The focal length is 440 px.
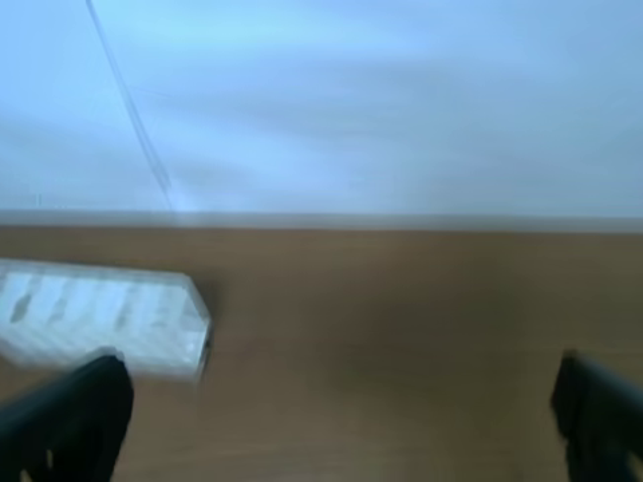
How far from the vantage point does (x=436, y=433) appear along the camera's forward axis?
0.39 m

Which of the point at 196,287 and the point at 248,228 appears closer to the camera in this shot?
the point at 196,287

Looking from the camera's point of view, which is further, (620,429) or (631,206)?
(631,206)

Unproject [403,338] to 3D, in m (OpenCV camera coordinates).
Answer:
(0.085, 0.100, 0.444)

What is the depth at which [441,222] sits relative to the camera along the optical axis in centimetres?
52.7

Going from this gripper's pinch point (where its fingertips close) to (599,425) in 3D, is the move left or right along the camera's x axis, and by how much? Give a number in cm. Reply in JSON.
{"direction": "right", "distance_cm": 4.4}

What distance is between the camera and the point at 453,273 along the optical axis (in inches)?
19.16

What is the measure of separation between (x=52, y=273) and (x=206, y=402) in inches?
6.97

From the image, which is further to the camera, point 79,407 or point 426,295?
point 426,295

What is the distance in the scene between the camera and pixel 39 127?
430mm

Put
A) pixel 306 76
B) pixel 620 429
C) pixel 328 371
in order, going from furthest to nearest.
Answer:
pixel 328 371 → pixel 306 76 → pixel 620 429

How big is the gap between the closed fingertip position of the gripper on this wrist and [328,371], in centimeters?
34.2

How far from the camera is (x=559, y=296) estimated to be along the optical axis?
0.47 metres

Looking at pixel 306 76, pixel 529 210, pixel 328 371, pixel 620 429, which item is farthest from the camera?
pixel 529 210

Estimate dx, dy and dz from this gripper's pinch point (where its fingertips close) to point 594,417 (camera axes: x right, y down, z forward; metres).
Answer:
(0.044, 0.002, -0.022)

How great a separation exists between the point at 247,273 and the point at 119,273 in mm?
140

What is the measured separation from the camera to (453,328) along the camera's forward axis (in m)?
0.45

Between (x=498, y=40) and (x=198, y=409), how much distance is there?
1.336 feet

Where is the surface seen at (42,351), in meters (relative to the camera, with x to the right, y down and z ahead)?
(-0.262, 0.104, 0.421)

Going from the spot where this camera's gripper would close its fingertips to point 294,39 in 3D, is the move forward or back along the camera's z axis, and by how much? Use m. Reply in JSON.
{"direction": "forward", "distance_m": 0.247}

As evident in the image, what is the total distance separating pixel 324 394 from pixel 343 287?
0.12m

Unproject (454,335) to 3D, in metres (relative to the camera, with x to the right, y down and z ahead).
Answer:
(0.138, 0.097, 0.443)

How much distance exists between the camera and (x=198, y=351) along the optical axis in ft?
1.38

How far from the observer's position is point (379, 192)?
1.601 ft

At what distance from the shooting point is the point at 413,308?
46.3 centimetres

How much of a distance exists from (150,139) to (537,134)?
0.38 metres

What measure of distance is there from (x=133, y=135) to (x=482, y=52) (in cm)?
32.8
